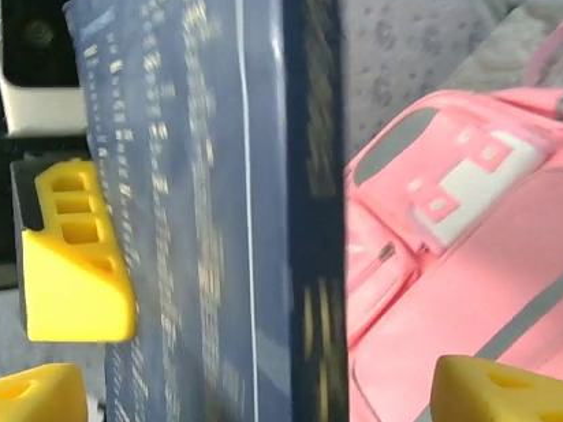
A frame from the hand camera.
Q1. For the book at (223, 197), the stationary target, which direction must the student bag at (524, 265) be moved horizontally in the image?
[A] right
[B] left
A1. B

Q2. With respect to the camera, is the book at (223, 197) moved farther or closer when it's brought to the student bag at (524, 265)?
[A] farther
[B] closer
A2. A

